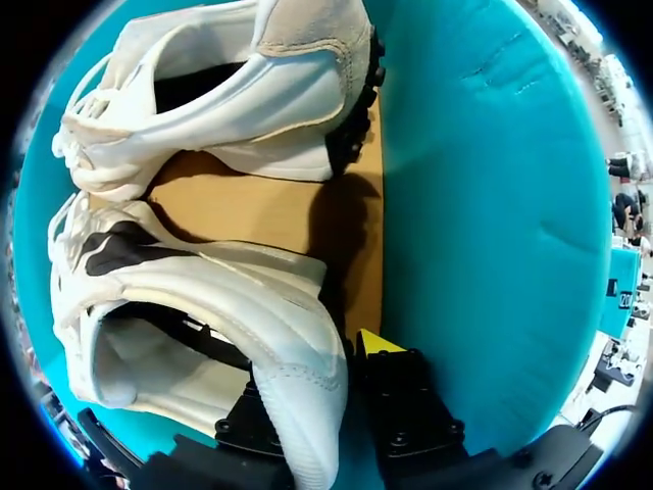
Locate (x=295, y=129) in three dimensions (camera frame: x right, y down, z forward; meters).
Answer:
(-0.021, -0.056, 0.087)

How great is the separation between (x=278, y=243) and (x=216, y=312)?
0.084m

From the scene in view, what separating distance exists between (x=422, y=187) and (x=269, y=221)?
9.9cm

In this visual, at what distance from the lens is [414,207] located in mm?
97

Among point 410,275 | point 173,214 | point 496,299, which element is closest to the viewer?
point 496,299

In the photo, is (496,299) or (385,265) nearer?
(496,299)

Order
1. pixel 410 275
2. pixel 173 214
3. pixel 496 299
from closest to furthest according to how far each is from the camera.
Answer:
pixel 496 299 → pixel 410 275 → pixel 173 214

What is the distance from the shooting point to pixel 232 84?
0.043 metres

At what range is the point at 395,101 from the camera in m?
0.106

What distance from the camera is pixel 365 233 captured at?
145 mm

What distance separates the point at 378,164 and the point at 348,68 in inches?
3.51

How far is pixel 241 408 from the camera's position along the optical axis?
0.172ft

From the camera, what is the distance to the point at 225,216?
136mm

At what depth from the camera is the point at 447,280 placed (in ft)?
0.229

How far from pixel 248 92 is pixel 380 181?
0.110 meters

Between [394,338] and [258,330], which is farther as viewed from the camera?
[394,338]

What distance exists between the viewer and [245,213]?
13.7cm

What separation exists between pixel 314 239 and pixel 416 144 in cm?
8.7

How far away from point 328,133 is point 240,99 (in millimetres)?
59

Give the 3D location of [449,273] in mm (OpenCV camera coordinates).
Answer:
(38, 8, 69)

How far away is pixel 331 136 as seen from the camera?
0.104 metres

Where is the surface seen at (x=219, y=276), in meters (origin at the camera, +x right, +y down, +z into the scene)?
(-0.046, 0.010, 0.072)

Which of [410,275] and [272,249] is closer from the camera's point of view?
[410,275]
